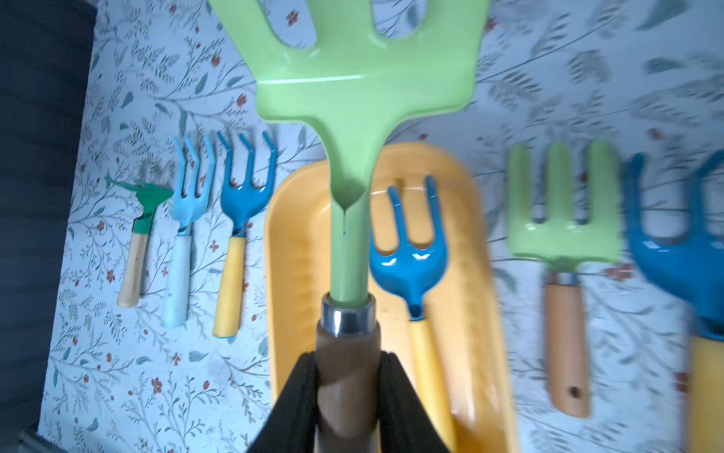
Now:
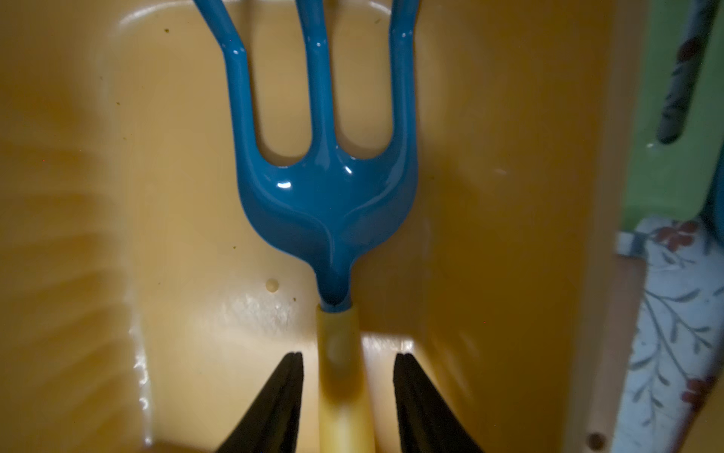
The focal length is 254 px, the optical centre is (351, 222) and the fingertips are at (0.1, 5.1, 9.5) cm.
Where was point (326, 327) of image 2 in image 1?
[413, 329]
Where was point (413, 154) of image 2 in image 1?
[444, 245]
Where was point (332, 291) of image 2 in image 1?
[414, 311]
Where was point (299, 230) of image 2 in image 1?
[396, 282]
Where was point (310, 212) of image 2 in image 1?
[400, 274]
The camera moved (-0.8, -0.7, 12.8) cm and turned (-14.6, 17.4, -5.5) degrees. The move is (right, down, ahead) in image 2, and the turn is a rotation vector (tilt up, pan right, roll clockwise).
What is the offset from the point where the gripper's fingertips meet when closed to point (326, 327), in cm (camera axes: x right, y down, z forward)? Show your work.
In image 1: (413, 329)
Lens distortion: small, but non-square pixels can throw off triangulation
Depth by eye ≈ 9.8 cm
Right of the camera ≈ -1.0 cm
Down from the camera ≈ 3.8 cm
From the fingertips = (right, down, depth) − fingertips = (-1.0, 3.8, 9.8) − (0.1, 5.1, 9.5) = (-1.1, -1.3, 0.3) cm
If I closed now, would that point be between the fingertips? maybe
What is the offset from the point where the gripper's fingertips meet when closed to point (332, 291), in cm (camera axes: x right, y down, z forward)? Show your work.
In image 1: (414, 311)
Lens distortion: small, but non-square pixels can throw off triangulation
Depth by eye ≈ 10.2 cm
Right of the camera ≈ -0.8 cm
Down from the camera ≈ 2.6 cm
From the fingertips = (right, down, depth) − fingertips = (-0.8, 2.6, 10.2) − (0.1, 5.1, 9.5) = (-0.9, -2.5, 0.7) cm
If I closed now, would that point be between the fingertips? no
